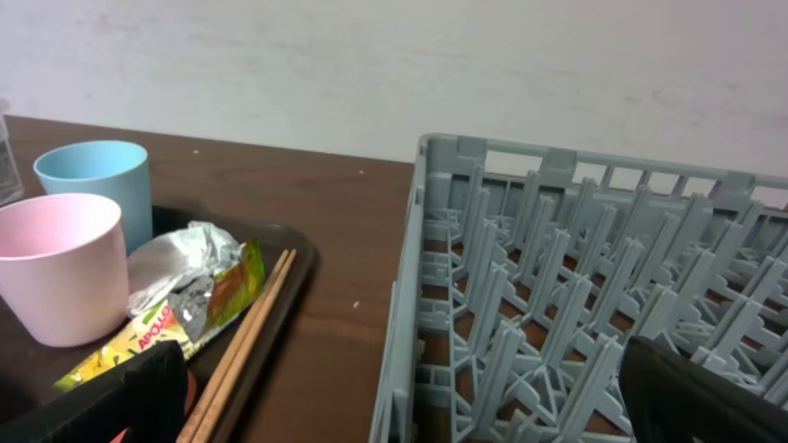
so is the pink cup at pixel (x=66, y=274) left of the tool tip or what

yes

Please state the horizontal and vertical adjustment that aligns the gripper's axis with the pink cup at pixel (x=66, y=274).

19.5 cm left; 5.7 cm down

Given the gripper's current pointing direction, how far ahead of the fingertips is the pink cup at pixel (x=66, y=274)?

13.3 cm

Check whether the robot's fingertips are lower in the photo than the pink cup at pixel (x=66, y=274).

yes

